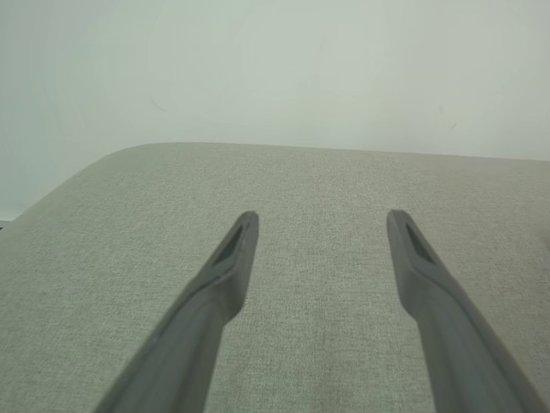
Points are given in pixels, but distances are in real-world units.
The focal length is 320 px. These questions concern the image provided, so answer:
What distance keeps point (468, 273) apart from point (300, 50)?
0.481 m

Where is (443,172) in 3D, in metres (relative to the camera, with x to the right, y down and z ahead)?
(0.218, -0.045, 0.391)

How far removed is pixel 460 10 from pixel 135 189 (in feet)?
1.892

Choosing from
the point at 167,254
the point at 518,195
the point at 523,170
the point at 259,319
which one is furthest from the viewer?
the point at 523,170

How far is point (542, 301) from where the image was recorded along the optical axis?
214 mm

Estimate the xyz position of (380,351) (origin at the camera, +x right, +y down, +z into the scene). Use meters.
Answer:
(0.068, 0.094, 0.197)

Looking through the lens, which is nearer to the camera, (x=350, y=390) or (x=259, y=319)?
(x=350, y=390)

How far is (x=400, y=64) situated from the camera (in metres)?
0.558

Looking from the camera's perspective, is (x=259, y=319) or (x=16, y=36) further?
(x=16, y=36)

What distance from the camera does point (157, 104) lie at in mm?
652

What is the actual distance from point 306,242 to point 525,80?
57.5 cm

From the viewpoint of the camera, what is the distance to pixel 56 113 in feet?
2.247

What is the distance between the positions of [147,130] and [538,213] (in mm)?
669

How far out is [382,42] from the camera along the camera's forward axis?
1.792 feet

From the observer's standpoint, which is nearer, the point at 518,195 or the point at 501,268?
the point at 501,268

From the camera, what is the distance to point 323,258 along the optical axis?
0.266 metres

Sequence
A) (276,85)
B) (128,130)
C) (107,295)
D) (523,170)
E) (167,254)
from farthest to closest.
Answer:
(128,130)
(276,85)
(523,170)
(167,254)
(107,295)

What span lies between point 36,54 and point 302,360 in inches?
28.70

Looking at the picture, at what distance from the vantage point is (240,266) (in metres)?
0.092

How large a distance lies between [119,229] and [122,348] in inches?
5.36

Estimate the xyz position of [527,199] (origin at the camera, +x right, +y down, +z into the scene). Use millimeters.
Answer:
(286, -9, 327)

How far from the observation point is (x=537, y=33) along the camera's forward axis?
1.641 ft

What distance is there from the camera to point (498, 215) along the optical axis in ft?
0.986
